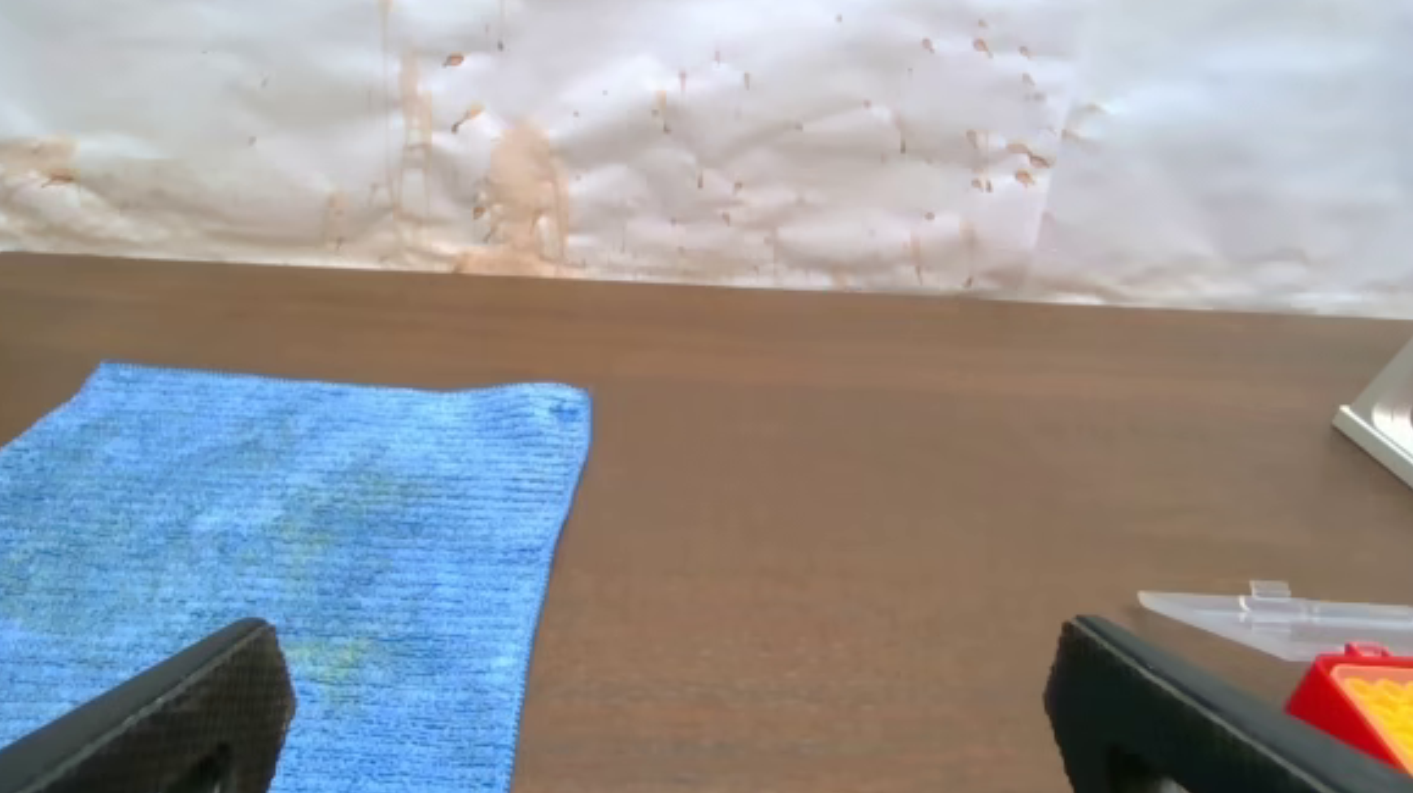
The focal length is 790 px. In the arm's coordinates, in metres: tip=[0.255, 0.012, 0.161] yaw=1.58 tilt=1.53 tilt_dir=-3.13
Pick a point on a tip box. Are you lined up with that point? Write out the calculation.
Tip box: at (1372, 696)
Going straight down, the gripper lands: below the image
Error right in the image ~ 0.218 m
Error up in the image ~ 0.109 m
Image right, in the arm's axes = (cos(yaw), sin(yaw)) = (cos(1.58), sin(1.58)) = (-0.009, 1.000)
Image up, in the arm's axes = (-sin(yaw), cos(yaw)) = (-1.000, -0.009)
Move = error right * image right + error up * image up = 0.218 * (-0.009, 1.000) + 0.109 * (-1.000, -0.009) = (-0.111, 0.217) m
New position = tip + move = (0.255, 0.012) + (-0.111, 0.217) = (0.144, 0.229) m
Distance to move = sqrt((-0.111)**2 + 0.217**2) = 0.244 m
Lined up (within 0.02 m)? 0.244 >= 0.02, so no
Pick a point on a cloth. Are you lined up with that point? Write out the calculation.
Cloth: at (206, 572)
Going straight down, the gripper lands: below the image
Error right in the image ~ -0.194 m
Error up in the image ~ 0.174 m
Image right, in the arm's axes = (cos(yaw), sin(yaw)) = (cos(1.58), sin(1.58)) = (-0.009, 1.000)
Image up, in the arm's axes = (-sin(yaw), cos(yaw)) = (-1.000, -0.009)
Move = error right * image right + error up * image up = -0.194 * (-0.009, 1.000) + 0.174 * (-1.000, -0.009) = (-0.172, -0.196) m
New position = tip + move = (0.255, 0.012) + (-0.172, -0.196) = (0.083, -0.184) m
Distance to move = sqrt((-0.172)**2 + (-0.196)**2) = 0.261 m
Lined up (within 0.02 m)? 0.261 >= 0.02, so no
